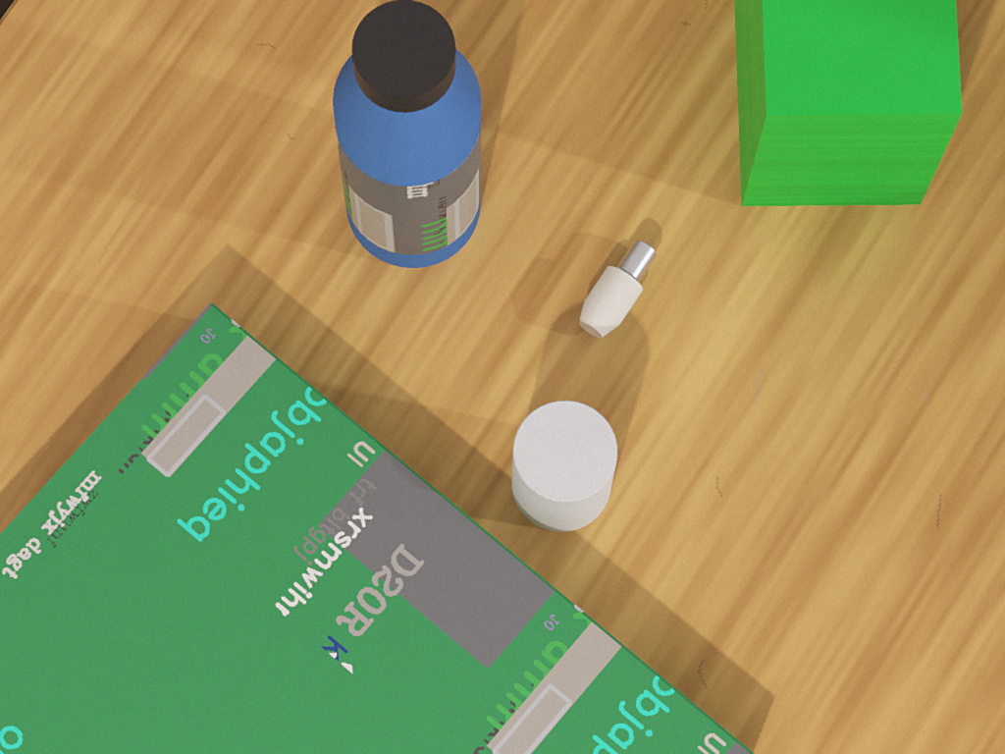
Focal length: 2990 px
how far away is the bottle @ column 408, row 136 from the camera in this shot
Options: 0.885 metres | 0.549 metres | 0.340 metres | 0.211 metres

0.885 metres

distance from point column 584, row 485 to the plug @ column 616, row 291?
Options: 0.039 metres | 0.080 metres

0.080 metres

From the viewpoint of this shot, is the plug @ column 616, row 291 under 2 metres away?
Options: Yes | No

Yes

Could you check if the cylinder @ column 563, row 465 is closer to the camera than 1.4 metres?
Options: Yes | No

Yes

